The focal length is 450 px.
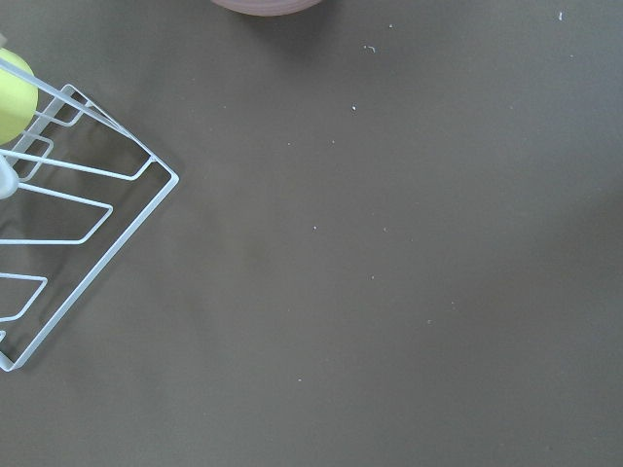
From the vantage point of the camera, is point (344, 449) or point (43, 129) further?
point (43, 129)

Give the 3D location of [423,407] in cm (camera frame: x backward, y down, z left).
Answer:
(-38.1, 14.4, -9.4)

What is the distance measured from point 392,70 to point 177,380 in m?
0.330

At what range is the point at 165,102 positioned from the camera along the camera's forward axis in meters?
0.407

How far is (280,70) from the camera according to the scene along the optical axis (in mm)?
402

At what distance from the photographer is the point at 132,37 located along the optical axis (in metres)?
0.412

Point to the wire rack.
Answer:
(122, 132)

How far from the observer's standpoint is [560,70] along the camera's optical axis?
1.273 ft

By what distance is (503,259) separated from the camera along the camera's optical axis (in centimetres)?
38.3

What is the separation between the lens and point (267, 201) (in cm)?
39.7

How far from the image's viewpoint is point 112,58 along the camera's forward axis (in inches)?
16.23

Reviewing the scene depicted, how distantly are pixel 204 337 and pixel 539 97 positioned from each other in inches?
13.98

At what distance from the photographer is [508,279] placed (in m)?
0.382

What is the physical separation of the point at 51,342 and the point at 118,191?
148 millimetres

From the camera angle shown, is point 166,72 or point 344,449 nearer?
point 344,449

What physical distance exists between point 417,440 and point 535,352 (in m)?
0.123

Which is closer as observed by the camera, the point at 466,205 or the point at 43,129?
the point at 466,205

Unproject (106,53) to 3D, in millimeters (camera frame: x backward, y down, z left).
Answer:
(-413, -167, 188)
